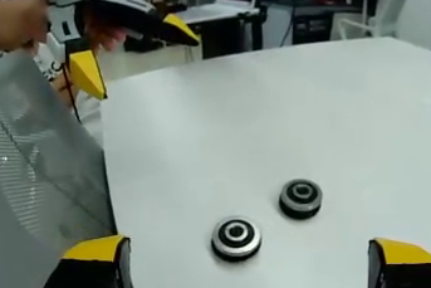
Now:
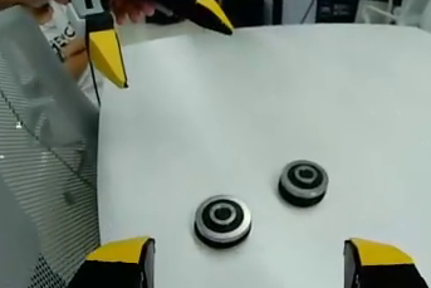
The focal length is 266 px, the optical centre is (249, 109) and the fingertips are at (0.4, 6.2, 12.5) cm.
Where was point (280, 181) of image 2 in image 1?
[280, 199]
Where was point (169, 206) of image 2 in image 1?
[184, 229]
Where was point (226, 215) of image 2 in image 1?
[239, 233]
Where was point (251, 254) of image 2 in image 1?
[263, 266]
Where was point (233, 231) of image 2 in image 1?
[247, 246]
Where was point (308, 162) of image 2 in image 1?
[304, 180]
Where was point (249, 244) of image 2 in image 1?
[260, 257]
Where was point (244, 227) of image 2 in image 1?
[255, 241]
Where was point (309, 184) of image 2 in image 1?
[306, 199]
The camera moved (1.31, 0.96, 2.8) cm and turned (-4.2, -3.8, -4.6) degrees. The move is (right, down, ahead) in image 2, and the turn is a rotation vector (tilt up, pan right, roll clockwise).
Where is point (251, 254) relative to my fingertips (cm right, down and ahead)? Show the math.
Same point in image 1: (263, 266)
Lens distortion: large, but it has little effect on this depth
Corrected for the turn = (263, 266) rotated by (4.2, 3.8, 4.6) degrees = (268, 243)
Shift in x = 268 - 251 = 17 px
Pixels from centre = 268 - 249 = 19 px
Depth = (focal length × move right - pixels from centre × move ahead) / shift = (266 × 1.31 - 19 × 2.8) / 17 = (348.46 - 53.2) / 17 = 295.26 / 17 = 17.4 cm
Right of the camera ≈ 0.2 cm
Down from the camera ≈ 10.6 cm
From the fingertips = (right, down, depth) - fingertips = (0.2, 10.6, 17.4) - (0.4, 6.2, 12.5) = (-0.2, 4.4, 4.9) cm
Between the fingers? no
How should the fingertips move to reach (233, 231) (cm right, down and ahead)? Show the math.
Same point in image 1: (247, 246)
Lens distortion: too large to triangulate
Estimated depth ≈ 17.3 cm
Right of the camera ≈ -1.1 cm
Down from the camera ≈ 8.6 cm
From the fingertips = (right, down, depth) - fingertips = (-1.1, 8.6, 17.3) - (0.4, 6.2, 12.5) = (-1.5, 2.4, 4.8) cm
Between the fingers? no
